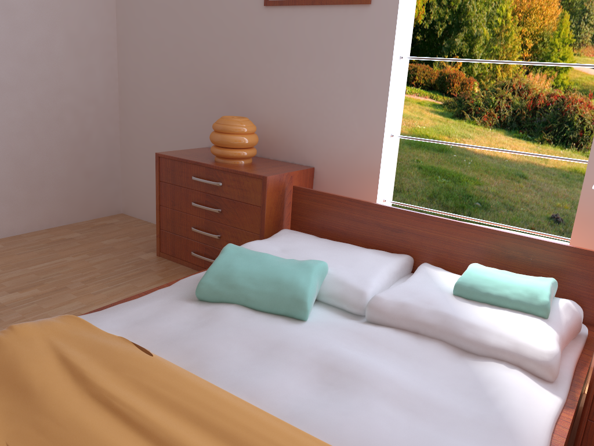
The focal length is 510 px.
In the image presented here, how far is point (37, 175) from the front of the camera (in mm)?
3295

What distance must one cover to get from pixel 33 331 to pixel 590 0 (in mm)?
4052

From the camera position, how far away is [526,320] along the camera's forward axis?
5.36ft

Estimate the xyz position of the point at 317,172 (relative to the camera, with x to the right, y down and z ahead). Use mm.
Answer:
(109, -272, 2792)

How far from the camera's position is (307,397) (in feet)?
4.41

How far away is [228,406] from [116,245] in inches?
88.2

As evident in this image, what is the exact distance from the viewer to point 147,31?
132 inches

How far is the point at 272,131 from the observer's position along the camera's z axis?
9.55ft

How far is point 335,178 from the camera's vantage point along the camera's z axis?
2.73 meters

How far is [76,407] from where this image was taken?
46.5 inches

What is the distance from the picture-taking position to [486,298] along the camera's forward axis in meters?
1.75

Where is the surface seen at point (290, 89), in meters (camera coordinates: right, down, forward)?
(-0.03, -0.72, 2.79)

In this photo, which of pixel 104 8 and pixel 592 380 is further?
pixel 104 8

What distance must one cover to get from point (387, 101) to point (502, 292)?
3.73 ft

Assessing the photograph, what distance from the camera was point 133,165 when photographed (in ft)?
12.1

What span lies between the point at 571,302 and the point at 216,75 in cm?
225

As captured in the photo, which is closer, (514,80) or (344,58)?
(344,58)

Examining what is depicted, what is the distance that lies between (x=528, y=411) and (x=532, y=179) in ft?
10.4

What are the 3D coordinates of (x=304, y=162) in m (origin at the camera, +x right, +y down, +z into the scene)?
(0.04, -0.33, 2.83)

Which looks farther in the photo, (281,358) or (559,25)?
(559,25)

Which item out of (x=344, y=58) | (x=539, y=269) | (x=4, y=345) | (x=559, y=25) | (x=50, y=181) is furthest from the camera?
(x=559, y=25)

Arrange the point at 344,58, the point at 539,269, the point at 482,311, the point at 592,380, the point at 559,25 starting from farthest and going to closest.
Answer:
the point at 559,25 > the point at 344,58 > the point at 539,269 > the point at 482,311 > the point at 592,380

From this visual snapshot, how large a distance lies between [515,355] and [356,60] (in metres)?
1.60
